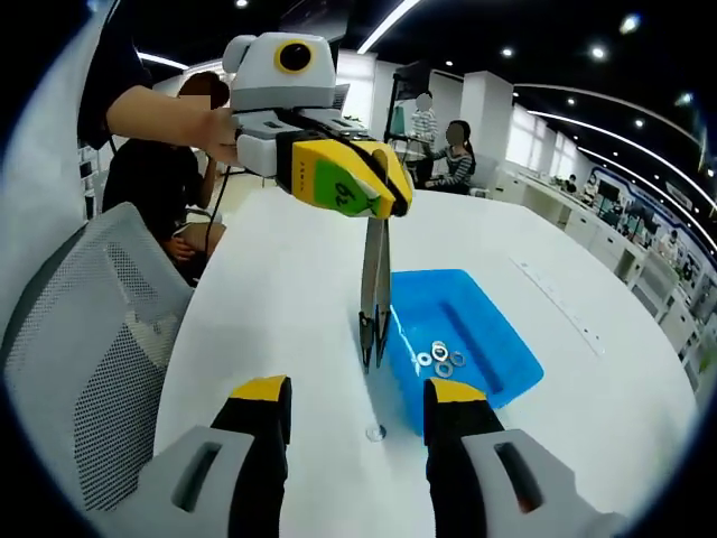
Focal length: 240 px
Let me know whether the white table @ (x=304, y=336) is farther from the camera than 0.1 m. Reply YES or NO.
YES
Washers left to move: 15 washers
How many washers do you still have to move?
15 washers
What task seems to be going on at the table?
Sorting washers into a bin
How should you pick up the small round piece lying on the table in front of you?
Gently, by its edges
Estimate how far from the lens the shallow blue plastic container @ (x=485, y=322) is. (in meters)
0.23 m
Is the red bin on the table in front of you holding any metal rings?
The bin is blue, not red, and it does have some metal rings in it.
